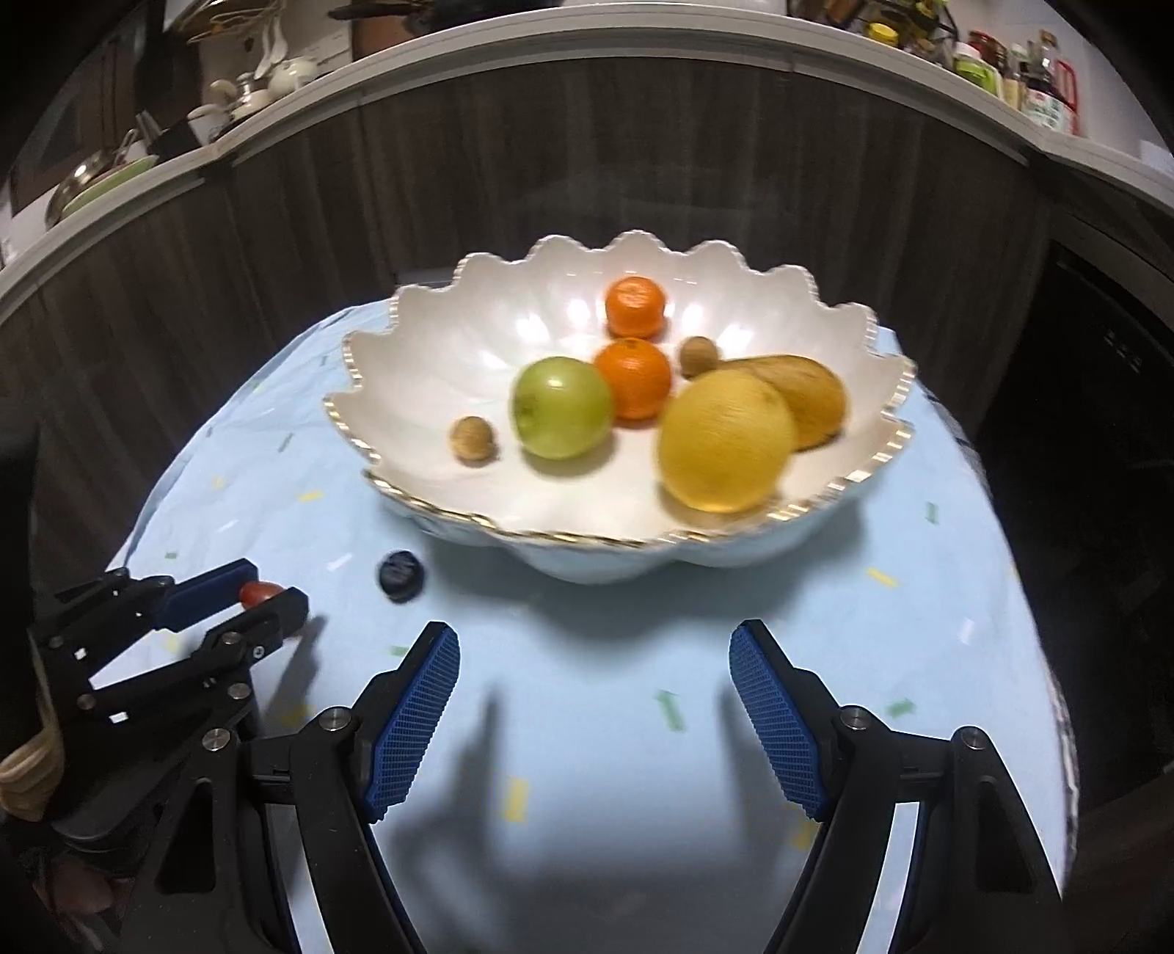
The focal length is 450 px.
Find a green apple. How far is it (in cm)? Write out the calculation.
Position in the image: (562, 408)
Opposite edges: (509, 409), (614, 409)
Size in pixels = 614 - 509 = 105 px
True size ≈ 4.8 cm
Depth = focal length · true size / size in pixels = 450 · 4.8 / 105 = 20.6 cm
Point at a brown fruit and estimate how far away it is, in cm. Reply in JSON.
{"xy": [808, 401], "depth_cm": 18.5}
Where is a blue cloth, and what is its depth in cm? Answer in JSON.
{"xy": [588, 734], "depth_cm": 13.9}
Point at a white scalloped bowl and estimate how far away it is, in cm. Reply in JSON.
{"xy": [434, 397], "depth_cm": 24.0}
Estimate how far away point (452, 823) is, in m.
0.12
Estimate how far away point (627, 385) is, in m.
0.22
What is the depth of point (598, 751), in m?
0.13
